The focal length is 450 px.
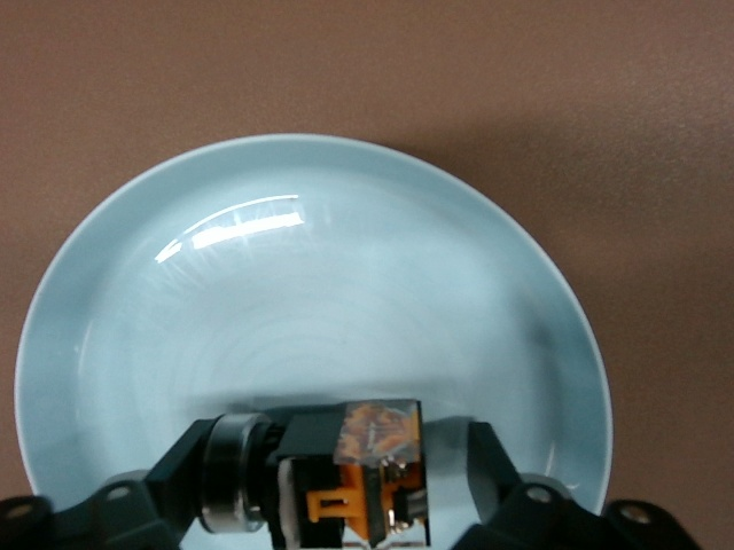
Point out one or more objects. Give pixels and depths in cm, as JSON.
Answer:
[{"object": "blue plate", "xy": [138, 288], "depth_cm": 14.5}, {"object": "orange switch", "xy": [357, 477], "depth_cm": 11.9}]

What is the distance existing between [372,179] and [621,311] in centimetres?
9.0

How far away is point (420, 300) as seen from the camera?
14.0 cm

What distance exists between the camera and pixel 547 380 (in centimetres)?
13.8

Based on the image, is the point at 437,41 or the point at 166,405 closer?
the point at 437,41

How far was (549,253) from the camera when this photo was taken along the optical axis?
0.141 m

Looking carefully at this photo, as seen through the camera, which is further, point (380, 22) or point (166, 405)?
point (166, 405)

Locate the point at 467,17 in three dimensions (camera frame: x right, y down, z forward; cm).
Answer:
(2.9, -7.7, 13.0)

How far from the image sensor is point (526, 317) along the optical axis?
0.134 m

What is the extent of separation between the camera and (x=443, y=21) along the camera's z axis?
13.1cm

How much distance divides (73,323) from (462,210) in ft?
0.421

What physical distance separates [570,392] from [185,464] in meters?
0.116

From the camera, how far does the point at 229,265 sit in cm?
14.4

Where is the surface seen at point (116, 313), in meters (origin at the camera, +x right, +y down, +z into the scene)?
(-0.085, 0.011, 0.147)

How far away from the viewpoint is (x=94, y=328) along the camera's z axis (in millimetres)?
147

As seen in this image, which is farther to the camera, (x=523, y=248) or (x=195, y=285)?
(x=195, y=285)

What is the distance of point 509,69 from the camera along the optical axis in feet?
0.432

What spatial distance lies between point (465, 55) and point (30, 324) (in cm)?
15.6
